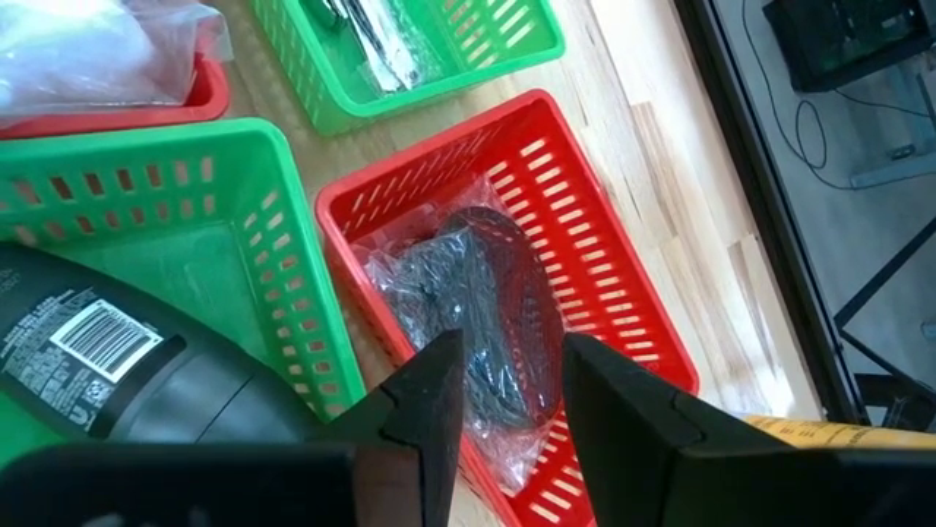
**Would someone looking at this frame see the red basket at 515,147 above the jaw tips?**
Yes.

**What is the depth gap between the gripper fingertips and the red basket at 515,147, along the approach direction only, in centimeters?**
To be level with the red basket at 515,147, the gripper must still advance 12.4cm.

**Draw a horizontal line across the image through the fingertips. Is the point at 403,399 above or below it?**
The point at 403,399 appears below the fingertips in the image.

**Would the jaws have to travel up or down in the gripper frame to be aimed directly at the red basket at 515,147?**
To aim directly at the red basket at 515,147, the end effector must shift, in its own frame, up.

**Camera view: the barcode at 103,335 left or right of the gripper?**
With the gripper as reference, the barcode at 103,335 sits to the left.

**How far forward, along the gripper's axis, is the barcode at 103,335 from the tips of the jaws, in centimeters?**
The gripper's remaining advance to be level with the barcode at 103,335 is 1.8cm.

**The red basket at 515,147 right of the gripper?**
Yes

